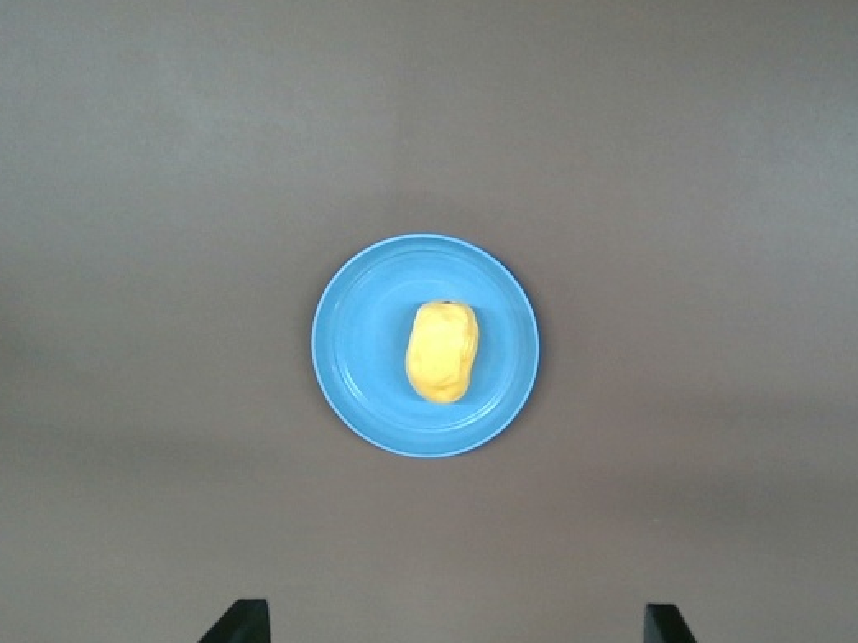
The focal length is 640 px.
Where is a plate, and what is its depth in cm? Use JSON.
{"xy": [367, 305], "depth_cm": 56.5}
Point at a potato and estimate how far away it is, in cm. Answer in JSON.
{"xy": [444, 334], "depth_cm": 53.0}
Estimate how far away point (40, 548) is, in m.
0.626
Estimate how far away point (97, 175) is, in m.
0.542
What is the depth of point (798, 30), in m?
0.519
